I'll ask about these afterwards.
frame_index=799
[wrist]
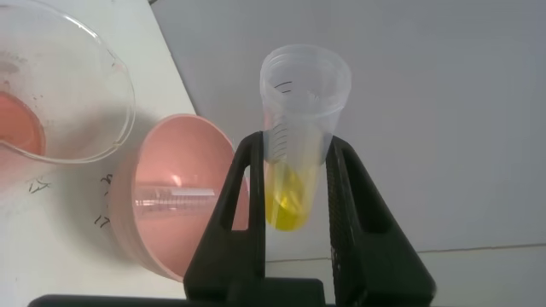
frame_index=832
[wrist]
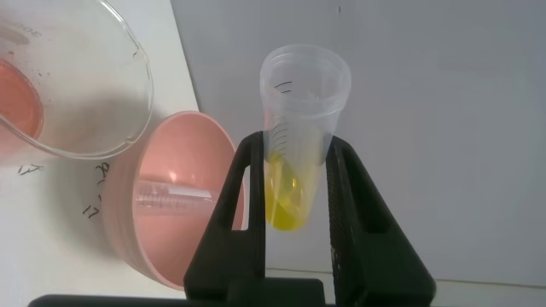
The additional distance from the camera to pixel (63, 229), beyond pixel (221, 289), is 136 mm.
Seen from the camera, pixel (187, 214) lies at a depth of 274 mm.
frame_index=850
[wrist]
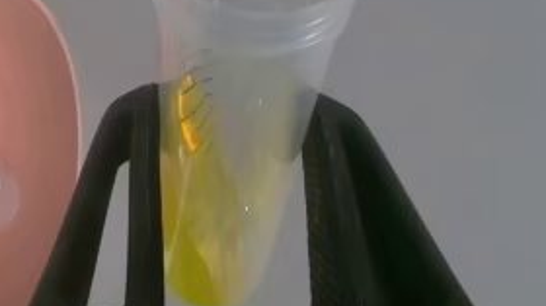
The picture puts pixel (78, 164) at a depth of 289 mm.
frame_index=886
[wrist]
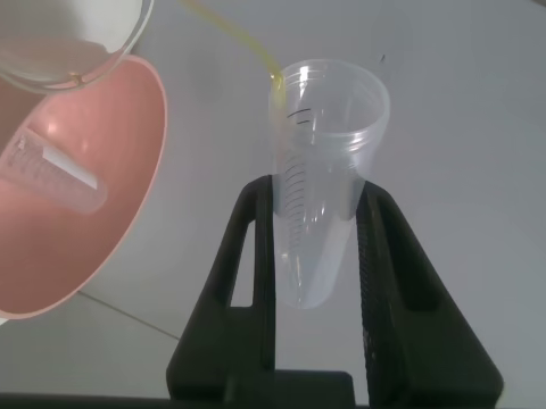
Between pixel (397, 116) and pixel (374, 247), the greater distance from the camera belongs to pixel (397, 116).
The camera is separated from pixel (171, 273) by 369 mm.
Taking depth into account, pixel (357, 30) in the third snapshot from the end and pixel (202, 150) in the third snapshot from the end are 200 mm apart.
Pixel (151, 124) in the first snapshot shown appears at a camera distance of 308 mm.
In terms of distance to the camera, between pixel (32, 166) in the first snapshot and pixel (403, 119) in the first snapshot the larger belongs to pixel (403, 119) in the first snapshot.
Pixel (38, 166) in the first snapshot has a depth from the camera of 202 mm.
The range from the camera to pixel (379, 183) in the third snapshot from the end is 323 mm.
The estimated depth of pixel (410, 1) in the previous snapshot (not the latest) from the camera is 307 mm.
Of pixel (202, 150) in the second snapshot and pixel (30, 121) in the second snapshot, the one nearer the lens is pixel (30, 121) in the second snapshot.
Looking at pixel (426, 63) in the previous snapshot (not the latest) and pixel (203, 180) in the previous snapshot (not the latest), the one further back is pixel (426, 63) in the previous snapshot (not the latest).
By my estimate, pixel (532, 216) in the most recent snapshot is 301 mm from the camera.
